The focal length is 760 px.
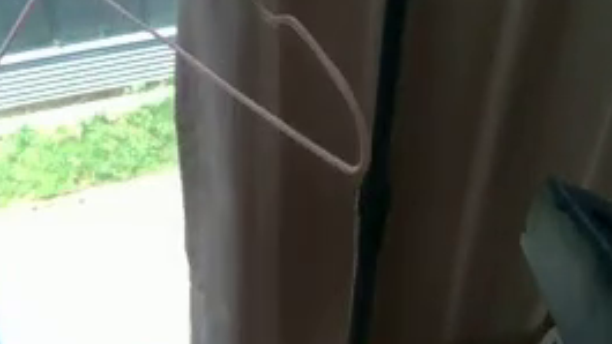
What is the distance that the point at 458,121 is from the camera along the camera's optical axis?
1.027m

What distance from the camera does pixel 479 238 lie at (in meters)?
1.142

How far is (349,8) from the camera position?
85.6cm

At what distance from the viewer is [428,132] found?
3.420 ft

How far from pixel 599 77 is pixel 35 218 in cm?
87.3

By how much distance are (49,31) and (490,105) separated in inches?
23.78

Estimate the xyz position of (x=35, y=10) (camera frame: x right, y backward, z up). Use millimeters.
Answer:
(-373, -1021, 224)

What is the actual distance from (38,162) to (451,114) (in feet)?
2.087

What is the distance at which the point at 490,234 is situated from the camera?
1.161 m

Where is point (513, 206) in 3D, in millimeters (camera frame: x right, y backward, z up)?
(303, -1174, -53)

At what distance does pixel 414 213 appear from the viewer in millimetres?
1115

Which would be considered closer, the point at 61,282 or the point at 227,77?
the point at 227,77

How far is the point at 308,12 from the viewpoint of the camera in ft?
2.775

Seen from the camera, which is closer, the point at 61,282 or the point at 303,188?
the point at 303,188

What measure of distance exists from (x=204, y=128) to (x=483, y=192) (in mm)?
398

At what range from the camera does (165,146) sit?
1253mm

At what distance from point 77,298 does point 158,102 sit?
1.345 feet

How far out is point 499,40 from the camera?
977 millimetres

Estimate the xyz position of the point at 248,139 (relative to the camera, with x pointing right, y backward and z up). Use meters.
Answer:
(-0.073, -0.934, 0.040)

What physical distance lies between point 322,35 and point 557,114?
1.378 feet
